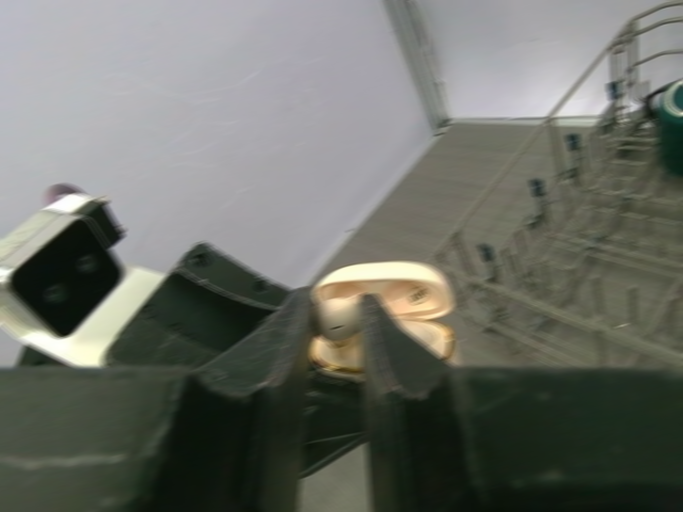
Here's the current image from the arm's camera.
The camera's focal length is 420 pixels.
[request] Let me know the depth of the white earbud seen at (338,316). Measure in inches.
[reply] 5.7 inches
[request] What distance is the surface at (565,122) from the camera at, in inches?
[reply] 27.0 inches
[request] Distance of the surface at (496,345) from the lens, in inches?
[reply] 18.7 inches
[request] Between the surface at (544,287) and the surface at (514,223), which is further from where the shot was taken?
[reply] The surface at (514,223)
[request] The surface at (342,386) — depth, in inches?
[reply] 6.1 inches
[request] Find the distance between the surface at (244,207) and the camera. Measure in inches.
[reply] 26.6 inches
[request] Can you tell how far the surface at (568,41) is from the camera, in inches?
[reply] 24.5 inches
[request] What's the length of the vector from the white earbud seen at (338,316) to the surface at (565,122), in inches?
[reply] 27.5 inches
